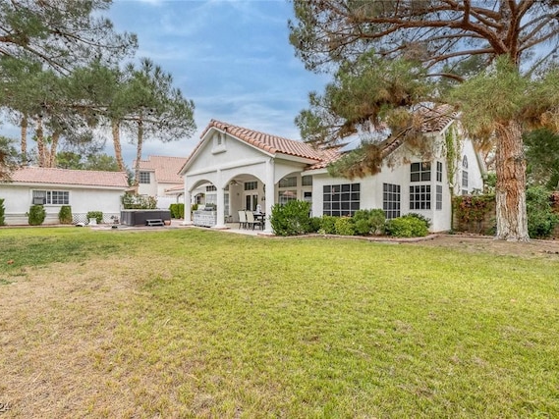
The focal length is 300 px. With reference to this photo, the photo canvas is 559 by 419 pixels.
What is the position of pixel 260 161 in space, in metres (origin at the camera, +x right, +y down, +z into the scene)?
(-0.92, -2.35, 14.55)

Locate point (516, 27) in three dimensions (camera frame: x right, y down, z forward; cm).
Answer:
(783, -602, 1018)

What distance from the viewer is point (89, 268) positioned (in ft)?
23.8

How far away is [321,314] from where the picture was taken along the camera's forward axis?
4.40 m

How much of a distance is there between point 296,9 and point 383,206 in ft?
28.4

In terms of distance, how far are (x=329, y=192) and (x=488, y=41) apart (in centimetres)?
837

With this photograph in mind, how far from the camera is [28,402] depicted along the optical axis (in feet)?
8.19

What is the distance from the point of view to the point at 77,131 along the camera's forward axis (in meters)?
9.03

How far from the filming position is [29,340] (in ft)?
11.7

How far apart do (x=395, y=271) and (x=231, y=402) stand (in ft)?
17.6

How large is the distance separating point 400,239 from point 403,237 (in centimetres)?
72

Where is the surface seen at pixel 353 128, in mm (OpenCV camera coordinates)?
(2702, -3002, 11111)

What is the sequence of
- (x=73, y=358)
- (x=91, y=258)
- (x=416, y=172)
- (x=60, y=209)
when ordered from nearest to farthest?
1. (x=73, y=358)
2. (x=91, y=258)
3. (x=416, y=172)
4. (x=60, y=209)

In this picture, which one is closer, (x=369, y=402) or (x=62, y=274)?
(x=369, y=402)

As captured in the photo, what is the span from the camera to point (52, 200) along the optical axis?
23187 mm

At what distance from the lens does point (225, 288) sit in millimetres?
5584

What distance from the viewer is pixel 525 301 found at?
194 inches

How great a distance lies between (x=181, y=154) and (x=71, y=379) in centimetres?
4462

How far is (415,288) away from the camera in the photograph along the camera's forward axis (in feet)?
18.5

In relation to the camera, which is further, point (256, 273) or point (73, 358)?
point (256, 273)

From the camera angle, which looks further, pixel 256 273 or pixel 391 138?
pixel 391 138

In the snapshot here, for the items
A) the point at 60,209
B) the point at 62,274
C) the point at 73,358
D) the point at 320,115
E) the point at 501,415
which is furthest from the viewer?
the point at 60,209

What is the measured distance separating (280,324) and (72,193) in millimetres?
26341
